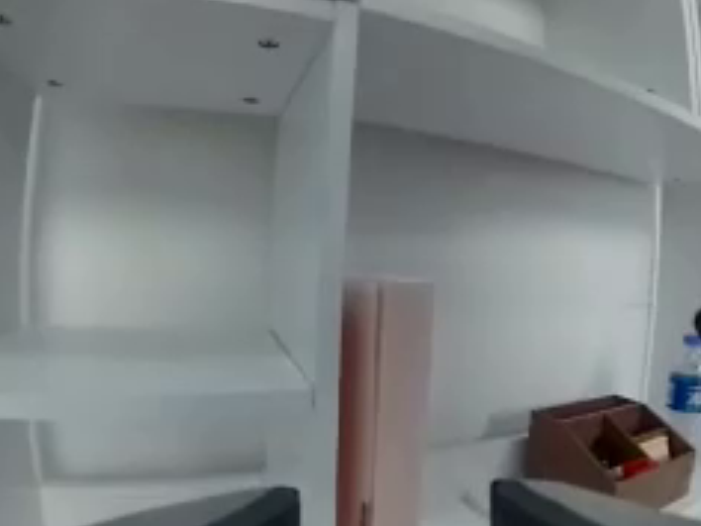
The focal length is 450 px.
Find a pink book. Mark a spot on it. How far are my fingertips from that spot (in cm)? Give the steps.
Where the fingertips would meet: at (432, 480), depth ≈ 11.0 cm
Pink book: at (387, 316), depth ≈ 26.9 cm
Ahead = object depth - fingertip depth = 26.9 - 11.0 = 15.9 cm
Right of the fingertips ≈ -1.6 cm
Down from the fingertips ≈ -2.8 cm
Distance = sqrt(ahead^2 + right^2 + down^2) = sqrt(15.9^2 + (-1.6)^2 + (-2.8)^2) = 16.2 cm
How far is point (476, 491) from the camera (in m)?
0.601
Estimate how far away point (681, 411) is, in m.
0.598
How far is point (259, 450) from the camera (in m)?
0.521
